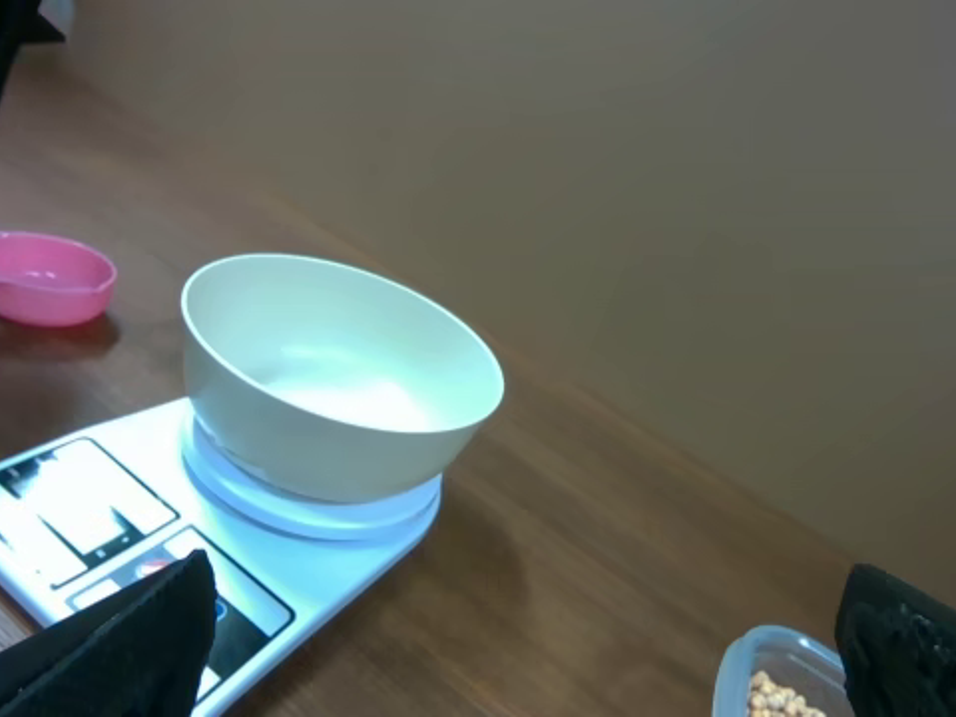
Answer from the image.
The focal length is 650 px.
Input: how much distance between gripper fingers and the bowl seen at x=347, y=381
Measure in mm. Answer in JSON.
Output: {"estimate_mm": 325}
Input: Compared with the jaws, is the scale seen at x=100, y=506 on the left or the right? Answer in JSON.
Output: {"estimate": "left"}
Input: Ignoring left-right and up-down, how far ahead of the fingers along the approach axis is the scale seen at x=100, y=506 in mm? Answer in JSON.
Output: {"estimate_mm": 154}
